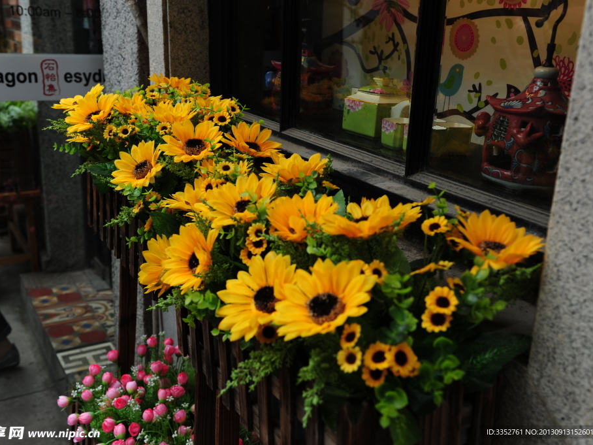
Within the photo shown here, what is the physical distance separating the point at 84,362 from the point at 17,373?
0.44 metres

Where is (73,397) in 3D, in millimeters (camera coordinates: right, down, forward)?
(-972, 763, 2518)

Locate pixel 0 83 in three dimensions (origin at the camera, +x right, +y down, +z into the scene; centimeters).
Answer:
(-151, -71, 296)

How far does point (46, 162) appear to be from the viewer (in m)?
3.71

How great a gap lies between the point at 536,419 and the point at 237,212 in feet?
2.12

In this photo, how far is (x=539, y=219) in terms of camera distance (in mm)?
1188

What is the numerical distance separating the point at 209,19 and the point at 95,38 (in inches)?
43.0

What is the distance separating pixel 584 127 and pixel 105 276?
3.71m

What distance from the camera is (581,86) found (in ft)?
2.82

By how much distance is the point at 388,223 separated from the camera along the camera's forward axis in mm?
903

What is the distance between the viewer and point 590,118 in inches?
33.4

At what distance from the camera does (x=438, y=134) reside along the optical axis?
1534mm

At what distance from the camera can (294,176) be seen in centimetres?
126

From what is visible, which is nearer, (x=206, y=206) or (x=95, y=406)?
(x=206, y=206)

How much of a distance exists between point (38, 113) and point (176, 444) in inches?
96.4

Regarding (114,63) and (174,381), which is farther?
(114,63)

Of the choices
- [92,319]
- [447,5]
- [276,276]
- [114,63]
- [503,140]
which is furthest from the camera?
[92,319]

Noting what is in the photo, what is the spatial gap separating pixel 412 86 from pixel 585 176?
0.68m

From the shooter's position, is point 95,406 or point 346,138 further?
point 95,406

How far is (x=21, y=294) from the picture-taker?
390 centimetres

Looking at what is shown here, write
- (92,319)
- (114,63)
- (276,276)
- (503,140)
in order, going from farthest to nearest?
(92,319), (114,63), (503,140), (276,276)

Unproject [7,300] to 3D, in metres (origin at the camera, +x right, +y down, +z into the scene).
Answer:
(-1.92, 0.52, 3.84)

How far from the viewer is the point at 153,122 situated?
62.9 inches
